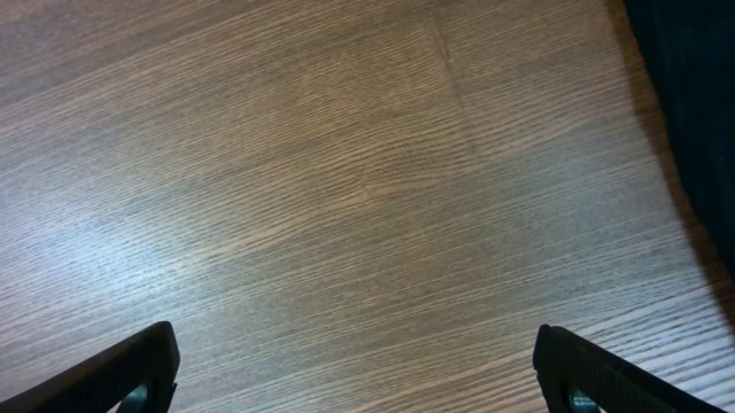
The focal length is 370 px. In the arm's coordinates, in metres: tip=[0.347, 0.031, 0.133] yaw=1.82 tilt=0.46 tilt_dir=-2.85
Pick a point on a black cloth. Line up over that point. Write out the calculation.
Black cloth: at (701, 115)
Spot straight below the gripper: (369, 267)
Offset right in the image ≈ 0.197 m
Offset up in the image ≈ 0.094 m
Image right, in the arm's axes = (cos(yaw), sin(yaw)) = (cos(1.82), sin(1.82)) = (-0.247, 0.969)
Image up, in the arm's axes = (-sin(yaw), cos(yaw)) = (-0.969, -0.247)
Move = offset right × image right + offset up × image up = 0.197 × (-0.247, 0.969) + 0.094 × (-0.969, -0.247) = (-0.140, 0.168) m
Goal = tip + move = (0.347, 0.031) + (-0.140, 0.168) = (0.207, 0.199) m
Length of the move = √((-0.140)² + 0.168²) = 0.219 m
Lined up already (within 0.02 m)? 0.219 ≥ 0.02, so no
